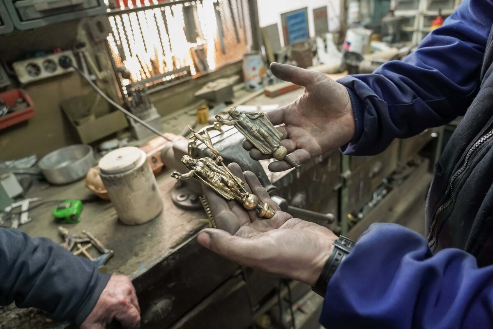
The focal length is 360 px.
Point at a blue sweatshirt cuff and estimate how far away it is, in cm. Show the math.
Position in the image: (92, 298)
Opposite edges: (77, 324), (106, 273)
Size in pixels = sqrt((106 - 77)^2 + (324 - 273)^2) = 59 px
Physical size: about 9.0 cm
Distance from the camera = focal length * physical size / size in pixels = 360 * 9.0 / 59 = 54.9 cm
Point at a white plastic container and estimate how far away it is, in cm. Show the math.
Position in the image: (130, 185)
Opposite edges: (116, 149), (146, 221)
Size in pixels = sqrt((146 - 116)^2 + (221 - 149)^2) = 78 px
Physical size: about 14.6 cm
Distance from the camera = focal length * physical size / size in pixels = 360 * 14.6 / 78 = 67.4 cm
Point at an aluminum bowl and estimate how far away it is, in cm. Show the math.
Position in the image: (67, 164)
Opposite edges: (42, 172), (93, 155)
Size in pixels = sqrt((93 - 42)^2 + (172 - 155)^2) = 54 px
Physical size: about 13.6 cm
Distance from the camera = focal length * physical size / size in pixels = 360 * 13.6 / 54 = 90.7 cm
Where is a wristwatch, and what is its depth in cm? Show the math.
Position in the image: (333, 263)
Opposite edges: (316, 292), (347, 238)
Size in pixels = sqrt((347 - 316)^2 + (292 - 238)^2) = 62 px
Physical size: about 7.6 cm
Distance from the camera = focal length * physical size / size in pixels = 360 * 7.6 / 62 = 44.1 cm
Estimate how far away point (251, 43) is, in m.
1.42
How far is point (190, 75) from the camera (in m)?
1.25
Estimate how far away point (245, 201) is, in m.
0.55
